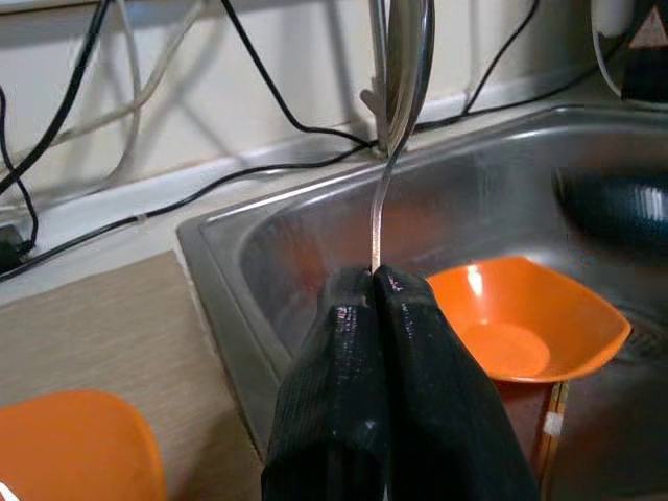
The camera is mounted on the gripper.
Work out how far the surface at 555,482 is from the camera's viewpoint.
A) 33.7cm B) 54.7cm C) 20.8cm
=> A
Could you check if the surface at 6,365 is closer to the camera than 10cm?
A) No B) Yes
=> A
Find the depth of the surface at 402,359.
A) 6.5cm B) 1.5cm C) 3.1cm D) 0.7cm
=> A
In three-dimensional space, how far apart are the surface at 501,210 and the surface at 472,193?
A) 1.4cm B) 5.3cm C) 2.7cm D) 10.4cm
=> B
